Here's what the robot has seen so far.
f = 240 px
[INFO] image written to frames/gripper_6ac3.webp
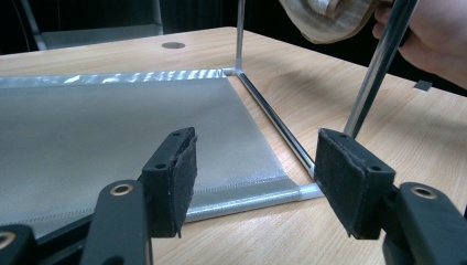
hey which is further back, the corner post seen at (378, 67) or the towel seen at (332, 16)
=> The towel.
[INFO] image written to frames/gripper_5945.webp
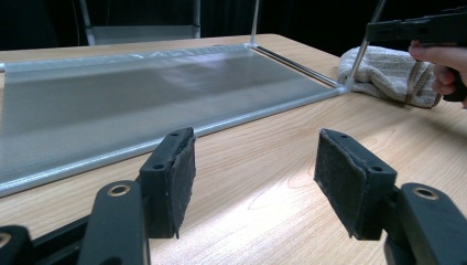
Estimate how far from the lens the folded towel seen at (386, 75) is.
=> 16 inches.
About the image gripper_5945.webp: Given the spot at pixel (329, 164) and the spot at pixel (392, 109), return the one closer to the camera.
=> The spot at pixel (329, 164).
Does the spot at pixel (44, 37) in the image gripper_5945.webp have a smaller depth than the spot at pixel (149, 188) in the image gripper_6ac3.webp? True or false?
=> False.
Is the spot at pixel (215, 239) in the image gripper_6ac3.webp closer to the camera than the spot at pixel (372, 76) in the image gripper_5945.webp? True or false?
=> True.
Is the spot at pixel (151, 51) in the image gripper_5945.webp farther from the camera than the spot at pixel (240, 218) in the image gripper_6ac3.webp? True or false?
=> True.
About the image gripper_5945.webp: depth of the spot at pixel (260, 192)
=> 8 inches.
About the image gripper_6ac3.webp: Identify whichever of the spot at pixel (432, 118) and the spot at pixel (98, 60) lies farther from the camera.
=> The spot at pixel (98, 60).
